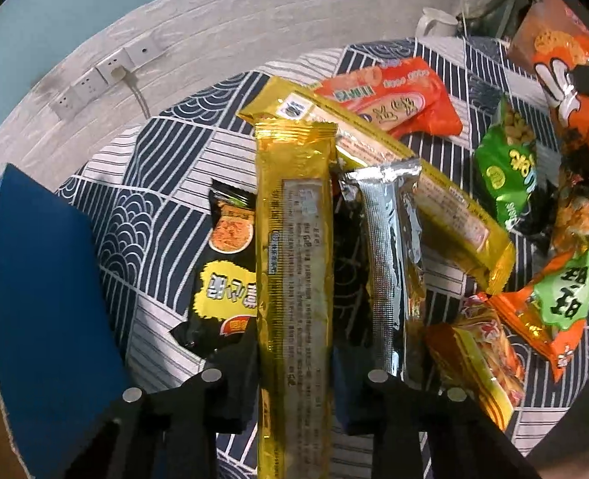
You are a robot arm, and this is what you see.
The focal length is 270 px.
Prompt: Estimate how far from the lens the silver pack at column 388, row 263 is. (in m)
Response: 0.126

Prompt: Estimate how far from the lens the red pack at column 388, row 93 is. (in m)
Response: 0.183

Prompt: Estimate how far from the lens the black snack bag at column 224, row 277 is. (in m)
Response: 0.128

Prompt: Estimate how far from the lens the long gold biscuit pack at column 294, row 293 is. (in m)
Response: 0.100

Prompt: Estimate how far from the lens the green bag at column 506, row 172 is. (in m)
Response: 0.148

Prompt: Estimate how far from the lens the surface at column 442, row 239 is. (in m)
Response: 0.147

